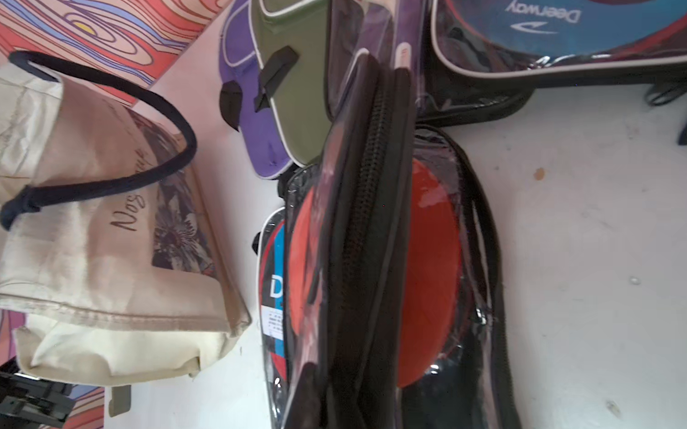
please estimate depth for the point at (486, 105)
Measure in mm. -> About 225mm.
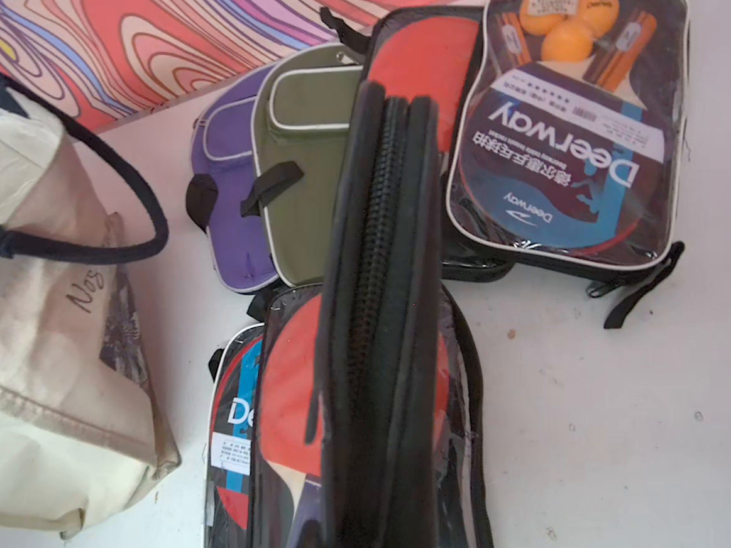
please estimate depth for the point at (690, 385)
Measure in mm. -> About 319mm.
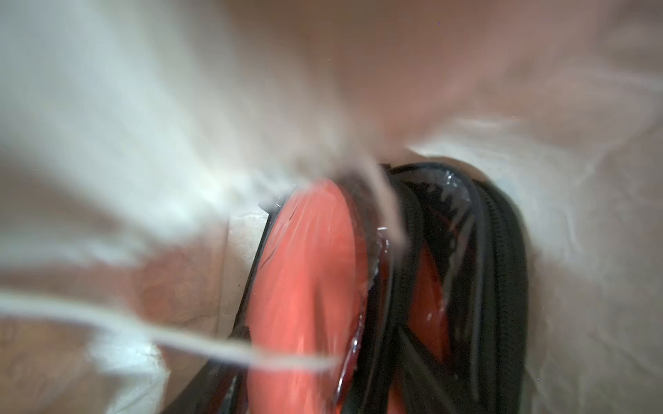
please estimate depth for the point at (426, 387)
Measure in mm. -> About 70mm.
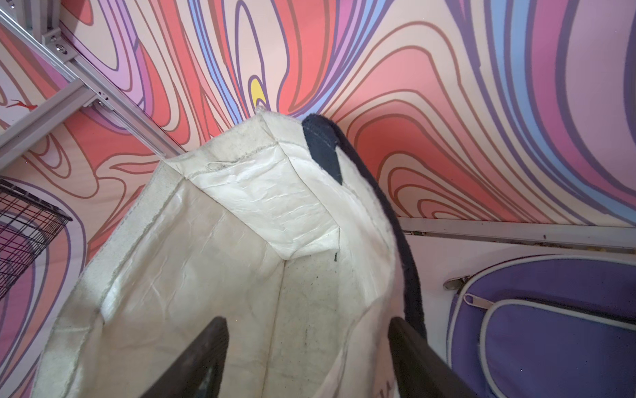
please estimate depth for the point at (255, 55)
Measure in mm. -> About 259mm.
